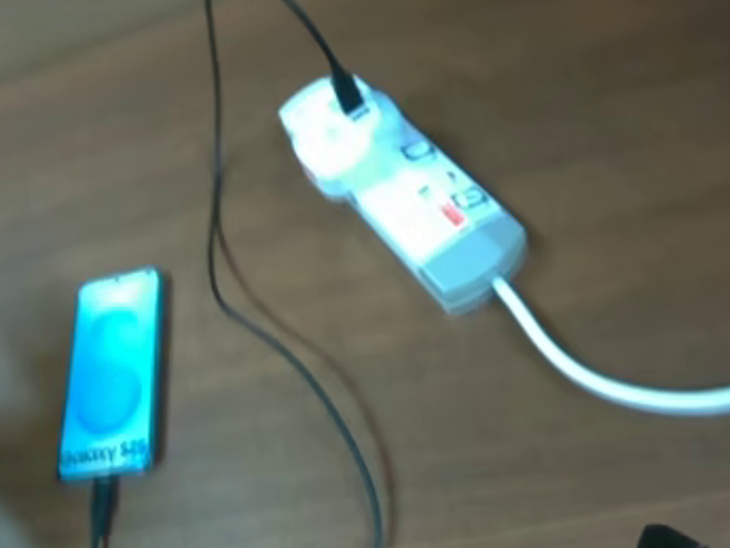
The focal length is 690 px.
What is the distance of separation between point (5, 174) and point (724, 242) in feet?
1.84

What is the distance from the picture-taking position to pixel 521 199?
45.6 cm

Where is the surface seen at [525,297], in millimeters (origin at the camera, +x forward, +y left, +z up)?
(420, -95, -14)

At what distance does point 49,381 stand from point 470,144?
13.36 inches

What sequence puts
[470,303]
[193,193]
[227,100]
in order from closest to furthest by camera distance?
[470,303], [193,193], [227,100]

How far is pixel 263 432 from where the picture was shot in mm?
411

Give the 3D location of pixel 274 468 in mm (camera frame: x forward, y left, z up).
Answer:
(399, 54, -115)

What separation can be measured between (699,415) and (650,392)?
0.087 ft

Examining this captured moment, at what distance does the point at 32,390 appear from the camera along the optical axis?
464mm

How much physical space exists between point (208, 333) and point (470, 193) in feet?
0.64

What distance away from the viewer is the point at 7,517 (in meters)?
0.42

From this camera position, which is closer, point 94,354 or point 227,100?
point 94,354

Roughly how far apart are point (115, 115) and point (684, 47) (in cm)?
44.9

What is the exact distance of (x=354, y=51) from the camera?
0.56 meters

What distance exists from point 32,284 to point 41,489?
170 mm

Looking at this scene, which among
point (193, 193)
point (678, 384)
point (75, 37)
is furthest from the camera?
point (75, 37)

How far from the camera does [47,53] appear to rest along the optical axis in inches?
25.79

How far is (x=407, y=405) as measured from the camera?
0.40 m

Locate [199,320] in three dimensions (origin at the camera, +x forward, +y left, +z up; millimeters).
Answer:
(463, 114, -32)

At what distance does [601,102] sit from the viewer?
1.582ft

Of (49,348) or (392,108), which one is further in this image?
(49,348)

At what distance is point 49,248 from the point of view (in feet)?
1.74

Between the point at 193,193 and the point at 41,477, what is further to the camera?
the point at 193,193
